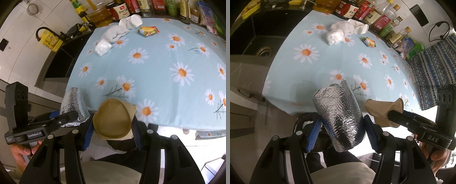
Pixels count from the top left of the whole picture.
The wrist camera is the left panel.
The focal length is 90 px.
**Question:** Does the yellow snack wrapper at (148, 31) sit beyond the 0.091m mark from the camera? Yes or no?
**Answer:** yes

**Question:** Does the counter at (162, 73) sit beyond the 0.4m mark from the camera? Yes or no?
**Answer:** no

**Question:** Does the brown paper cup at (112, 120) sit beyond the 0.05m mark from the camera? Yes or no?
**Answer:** yes

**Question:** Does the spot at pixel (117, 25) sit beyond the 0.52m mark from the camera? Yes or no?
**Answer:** no

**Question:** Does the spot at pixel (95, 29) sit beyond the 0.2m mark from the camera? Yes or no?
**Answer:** yes

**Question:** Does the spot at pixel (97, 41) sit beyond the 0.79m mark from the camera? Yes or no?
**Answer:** no

